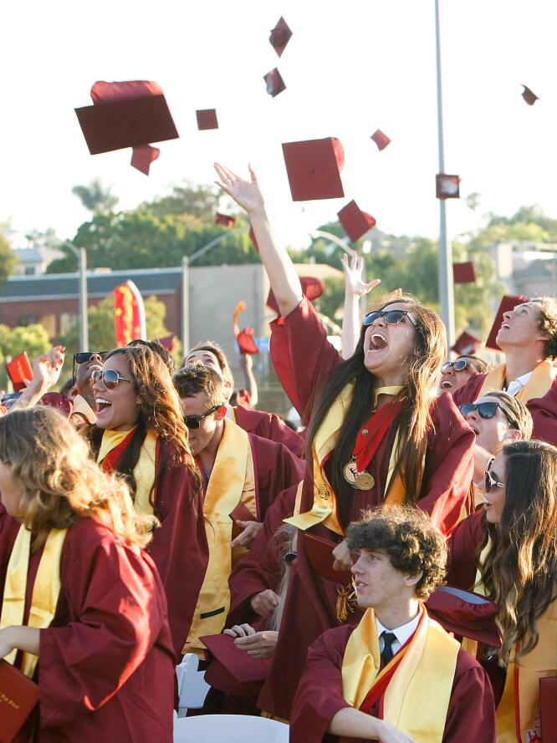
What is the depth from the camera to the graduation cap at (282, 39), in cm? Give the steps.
Edge pixels: (282, 16), (278, 57)
Physical span across the line of sight ~ 28.5 cm
Span in pixels = sqrt((282 - 278)**2 + (57 - 16)**2) = 41 px
Focal length ~ 1340 px
Distance from the camera = focal length * physical span / span in pixels = 1340 * 28.5 / 41 = 931.5 cm
